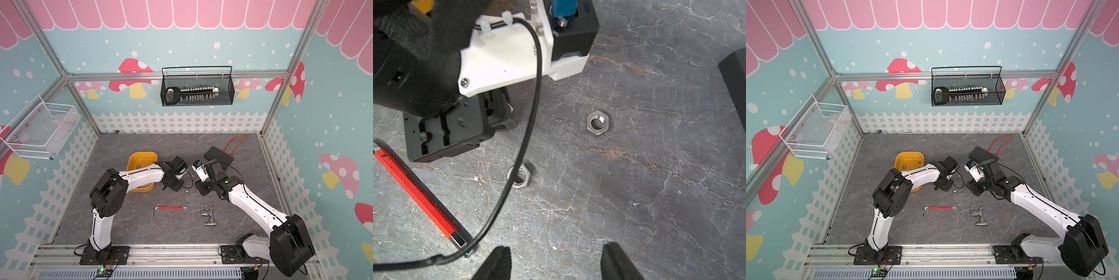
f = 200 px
<question>How far forward is the red-sleeved hex key @ column 414, row 190, measured from the fingertips along where the gripper points? I need it in centimeters. Just the number.</question>
<answer>11.4</answer>
<question>What side-to-side motion aligns the claw with the red-sleeved hex key @ column 414, row 190? I need it in centimeters. Just the number. Positive means left.</question>
<answer>15.5</answer>
